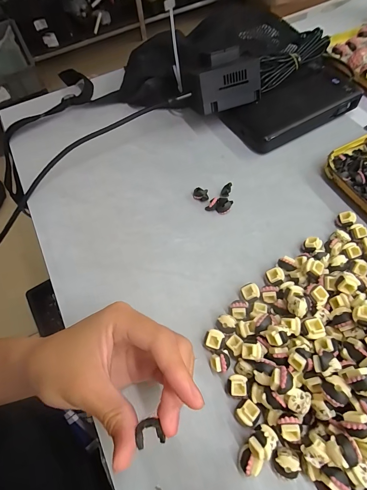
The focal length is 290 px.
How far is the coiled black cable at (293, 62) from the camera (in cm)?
38.4
